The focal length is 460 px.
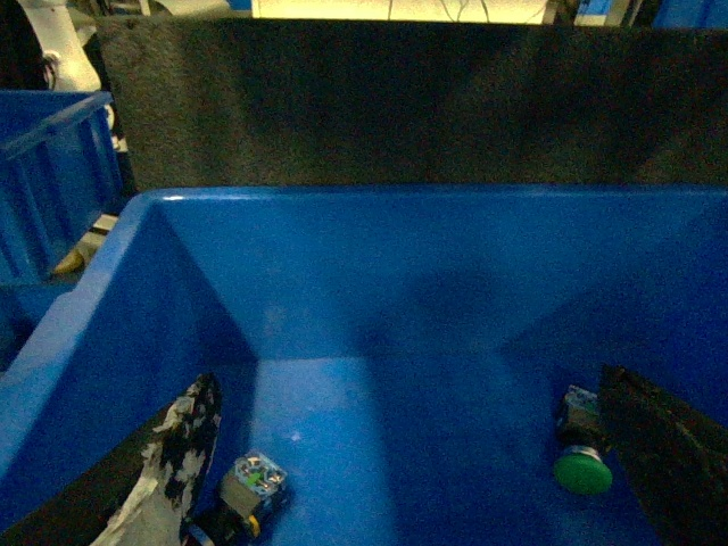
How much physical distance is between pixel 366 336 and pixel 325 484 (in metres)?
0.128

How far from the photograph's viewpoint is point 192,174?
0.325m

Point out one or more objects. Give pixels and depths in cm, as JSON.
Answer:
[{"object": "green button", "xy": [584, 464], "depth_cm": 31.5}, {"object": "blue bin", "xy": [375, 203], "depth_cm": 33.2}]

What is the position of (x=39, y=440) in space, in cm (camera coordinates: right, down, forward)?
(-12.8, 6.1, 17.4)

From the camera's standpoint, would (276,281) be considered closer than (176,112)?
No

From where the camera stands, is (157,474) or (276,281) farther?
(276,281)

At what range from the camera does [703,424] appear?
7.8cm

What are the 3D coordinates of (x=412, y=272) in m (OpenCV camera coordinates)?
(0.029, -0.007, 0.373)

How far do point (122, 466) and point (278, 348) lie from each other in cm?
33.9

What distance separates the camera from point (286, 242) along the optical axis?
0.342 meters

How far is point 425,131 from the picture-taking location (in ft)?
1.075

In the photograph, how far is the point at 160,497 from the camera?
7.6 cm

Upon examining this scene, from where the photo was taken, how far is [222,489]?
0.290 m

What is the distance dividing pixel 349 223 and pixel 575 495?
0.256 metres

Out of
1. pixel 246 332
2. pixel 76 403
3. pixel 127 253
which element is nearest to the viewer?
pixel 76 403

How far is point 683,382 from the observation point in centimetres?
40.9

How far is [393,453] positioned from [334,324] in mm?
115

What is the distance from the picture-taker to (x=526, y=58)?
1.016ft
